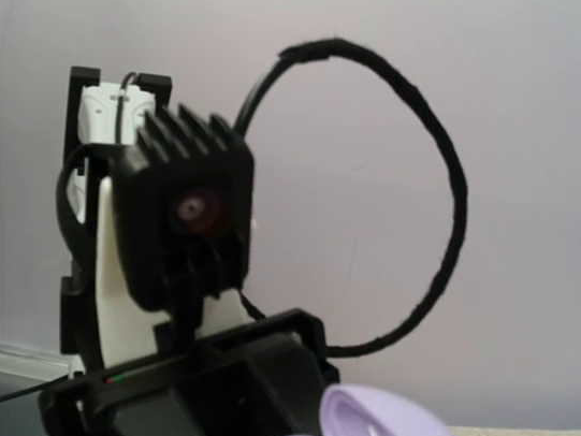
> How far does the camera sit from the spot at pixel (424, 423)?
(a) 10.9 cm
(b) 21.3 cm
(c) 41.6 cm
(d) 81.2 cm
(a) 10.9 cm
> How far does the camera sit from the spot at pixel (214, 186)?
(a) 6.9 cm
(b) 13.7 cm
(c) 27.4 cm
(b) 13.7 cm
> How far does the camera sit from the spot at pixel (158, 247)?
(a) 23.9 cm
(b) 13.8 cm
(b) 13.8 cm
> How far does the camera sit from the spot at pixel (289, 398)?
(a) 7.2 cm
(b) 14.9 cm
(b) 14.9 cm
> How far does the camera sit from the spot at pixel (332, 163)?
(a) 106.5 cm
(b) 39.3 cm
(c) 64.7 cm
(c) 64.7 cm
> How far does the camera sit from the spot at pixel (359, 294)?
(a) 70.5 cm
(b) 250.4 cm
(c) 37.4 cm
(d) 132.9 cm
(a) 70.5 cm
